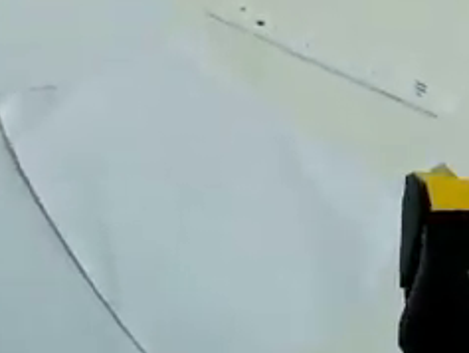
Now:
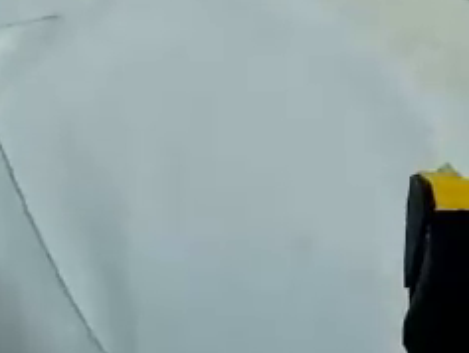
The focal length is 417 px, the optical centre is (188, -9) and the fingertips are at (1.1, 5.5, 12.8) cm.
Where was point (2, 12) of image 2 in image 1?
[4, 80]
